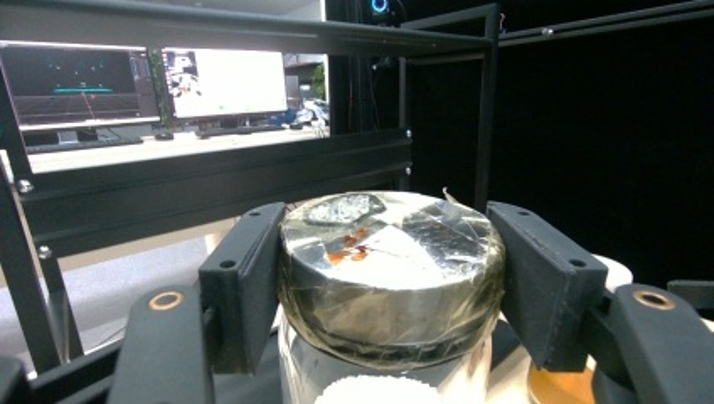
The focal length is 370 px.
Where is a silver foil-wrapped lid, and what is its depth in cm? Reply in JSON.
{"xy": [393, 268], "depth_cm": 7.7}
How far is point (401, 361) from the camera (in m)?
0.075
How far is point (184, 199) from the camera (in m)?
0.280
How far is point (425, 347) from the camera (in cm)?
7.5
